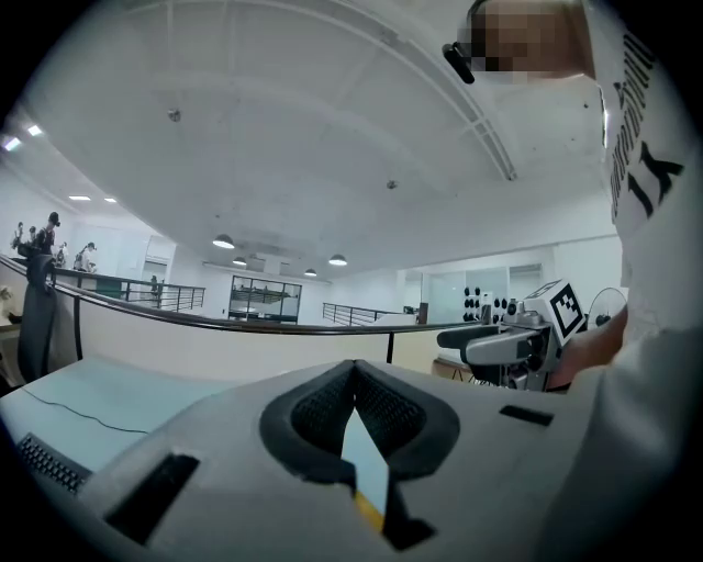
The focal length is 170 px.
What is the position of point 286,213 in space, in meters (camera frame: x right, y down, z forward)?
(-1.741, -1.757, 4.137)

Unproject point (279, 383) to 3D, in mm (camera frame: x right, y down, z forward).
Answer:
(-35, 53, 70)

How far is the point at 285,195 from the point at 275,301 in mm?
4463

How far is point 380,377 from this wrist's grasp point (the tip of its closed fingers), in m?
0.029

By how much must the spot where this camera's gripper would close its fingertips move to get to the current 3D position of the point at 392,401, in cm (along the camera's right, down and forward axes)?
(1.2, 0.4, -4.5)

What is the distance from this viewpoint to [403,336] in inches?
43.38

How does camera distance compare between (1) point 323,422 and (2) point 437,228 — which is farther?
(2) point 437,228

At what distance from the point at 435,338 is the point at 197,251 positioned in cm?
735.5

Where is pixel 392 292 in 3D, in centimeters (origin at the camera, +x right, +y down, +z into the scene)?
(123.0, 42.0, 470.7)

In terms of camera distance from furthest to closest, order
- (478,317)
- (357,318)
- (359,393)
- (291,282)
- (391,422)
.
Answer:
(291,282) > (357,318) > (478,317) > (359,393) > (391,422)

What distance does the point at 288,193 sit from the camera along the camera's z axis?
11.229 ft

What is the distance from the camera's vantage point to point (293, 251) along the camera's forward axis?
638.4 centimetres

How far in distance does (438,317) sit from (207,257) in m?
8.640

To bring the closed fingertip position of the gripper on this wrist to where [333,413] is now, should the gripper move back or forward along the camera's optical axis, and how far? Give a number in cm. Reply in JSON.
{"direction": "back", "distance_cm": 3.5}

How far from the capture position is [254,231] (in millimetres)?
4880

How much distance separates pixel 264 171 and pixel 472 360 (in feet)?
12.789

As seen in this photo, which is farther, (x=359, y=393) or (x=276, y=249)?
(x=276, y=249)

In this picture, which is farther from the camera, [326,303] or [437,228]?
[326,303]

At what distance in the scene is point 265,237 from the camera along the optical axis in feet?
17.581

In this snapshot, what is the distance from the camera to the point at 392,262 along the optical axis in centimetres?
425.3

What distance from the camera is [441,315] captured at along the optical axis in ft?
15.379

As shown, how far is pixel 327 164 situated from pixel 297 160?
1.880 feet

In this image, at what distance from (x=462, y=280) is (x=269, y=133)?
5.766 metres

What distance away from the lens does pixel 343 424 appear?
82mm

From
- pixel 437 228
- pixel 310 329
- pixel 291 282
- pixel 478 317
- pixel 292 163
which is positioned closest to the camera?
pixel 310 329

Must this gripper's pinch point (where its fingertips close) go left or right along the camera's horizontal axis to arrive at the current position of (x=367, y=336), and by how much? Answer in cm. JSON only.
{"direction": "right", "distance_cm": 9.4}

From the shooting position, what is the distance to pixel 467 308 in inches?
161.00
